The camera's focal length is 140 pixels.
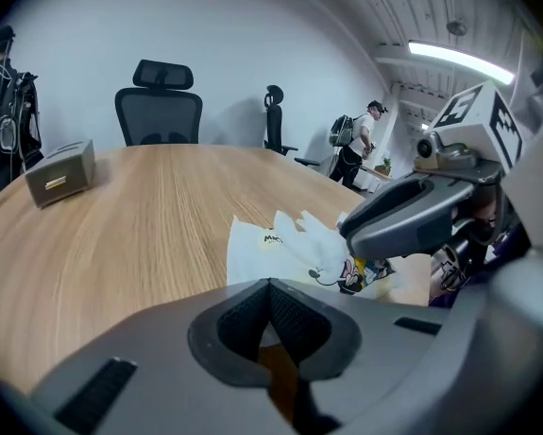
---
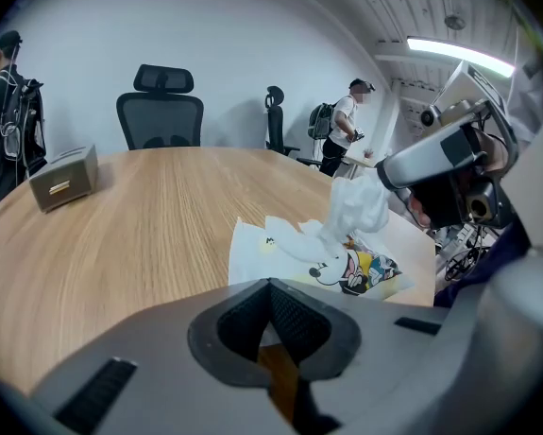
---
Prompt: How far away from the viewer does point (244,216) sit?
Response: The range from the camera to point (244,216) is 200 mm.

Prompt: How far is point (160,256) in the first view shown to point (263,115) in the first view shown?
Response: The actual distance between point (160,256) in the first view shown and point (263,115) in the first view shown is close to 1662 mm.

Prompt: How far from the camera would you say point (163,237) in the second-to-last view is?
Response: Point (163,237) in the second-to-last view lies at roughly 133 mm from the camera.

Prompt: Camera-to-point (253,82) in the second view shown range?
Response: The range from the camera to point (253,82) in the second view shown is 1057 mm.

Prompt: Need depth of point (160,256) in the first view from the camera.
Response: The range from the camera to point (160,256) in the first view is 115 mm.

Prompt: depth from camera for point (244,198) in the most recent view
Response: Point (244,198) in the most recent view is at a depth of 244 mm.

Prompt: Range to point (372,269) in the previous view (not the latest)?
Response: The range from the camera to point (372,269) in the previous view (not the latest) is 116 mm.

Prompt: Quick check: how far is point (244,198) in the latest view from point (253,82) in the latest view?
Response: A straight line from point (244,198) in the latest view to point (253,82) in the latest view would be 1525 mm long.

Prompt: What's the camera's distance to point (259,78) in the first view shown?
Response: The estimated depth of point (259,78) in the first view shown from the camera is 1057 mm.

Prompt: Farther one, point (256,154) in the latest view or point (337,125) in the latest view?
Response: Checking point (256,154) in the latest view against point (337,125) in the latest view, the farther from the camera turns out to be point (337,125) in the latest view.

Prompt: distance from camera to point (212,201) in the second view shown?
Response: Point (212,201) in the second view shown appears at a camera distance of 214 mm.

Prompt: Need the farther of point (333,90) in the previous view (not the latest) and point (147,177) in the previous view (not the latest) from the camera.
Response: For point (333,90) in the previous view (not the latest) versus point (147,177) in the previous view (not the latest), the deeper object is point (333,90) in the previous view (not the latest).

